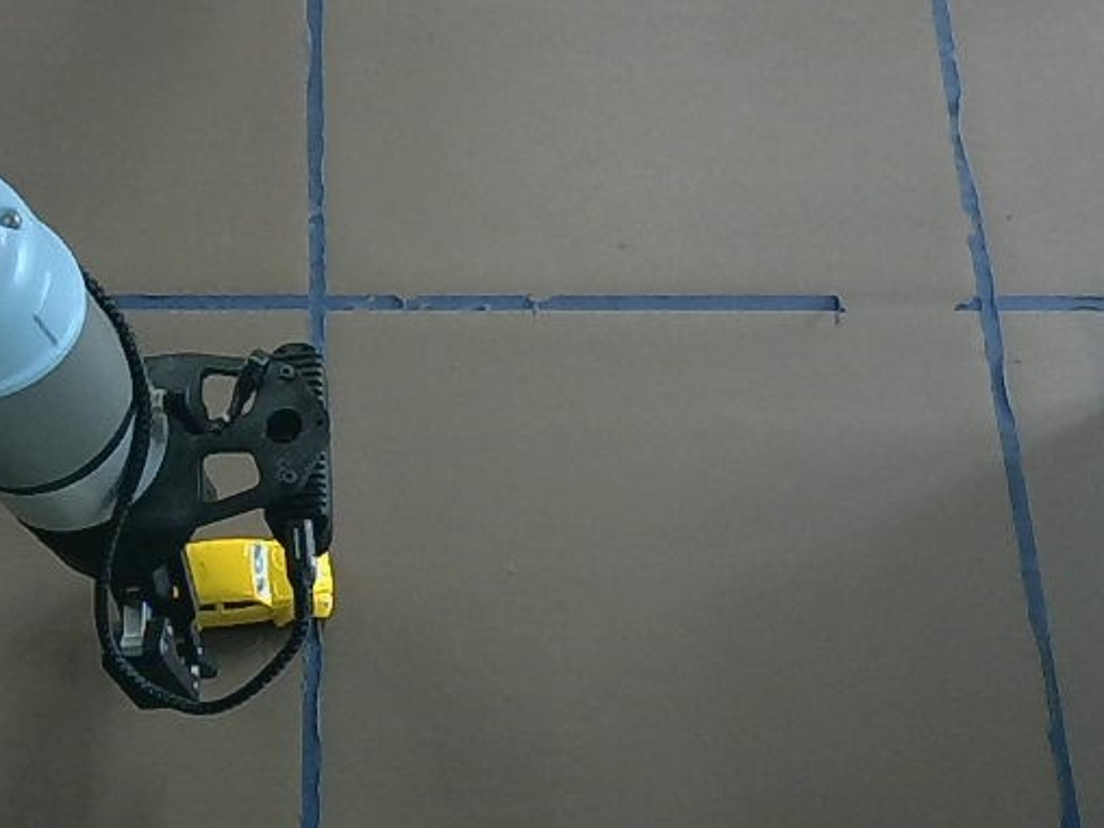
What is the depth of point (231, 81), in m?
0.953
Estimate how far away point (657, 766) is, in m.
0.799
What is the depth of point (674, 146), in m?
0.938
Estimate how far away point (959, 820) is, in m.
0.794
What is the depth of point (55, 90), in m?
0.946
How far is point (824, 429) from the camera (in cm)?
87.1
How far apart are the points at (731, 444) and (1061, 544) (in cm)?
19.1
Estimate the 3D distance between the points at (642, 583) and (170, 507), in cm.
34.2
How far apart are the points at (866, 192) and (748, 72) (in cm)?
10.7
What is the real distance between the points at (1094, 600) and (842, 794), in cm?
18.4
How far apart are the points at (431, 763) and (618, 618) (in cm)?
13.1
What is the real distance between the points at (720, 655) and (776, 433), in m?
0.136
